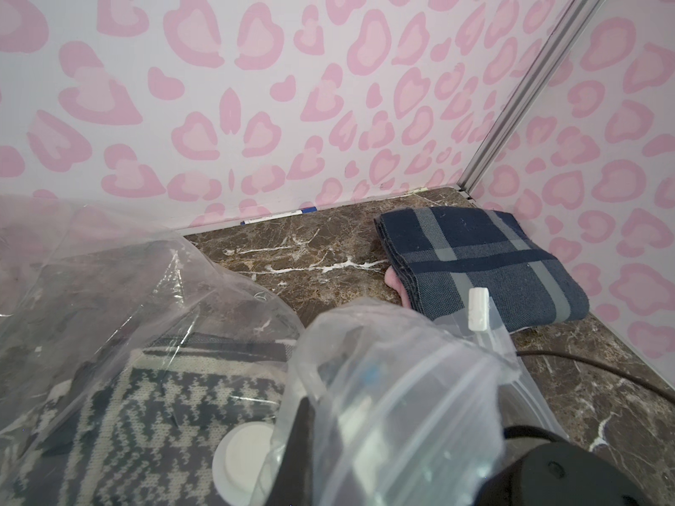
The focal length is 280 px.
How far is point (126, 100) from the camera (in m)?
0.31
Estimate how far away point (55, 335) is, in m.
0.30
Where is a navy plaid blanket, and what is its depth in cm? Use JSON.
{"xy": [454, 250], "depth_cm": 42.6}
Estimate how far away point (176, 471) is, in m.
0.23
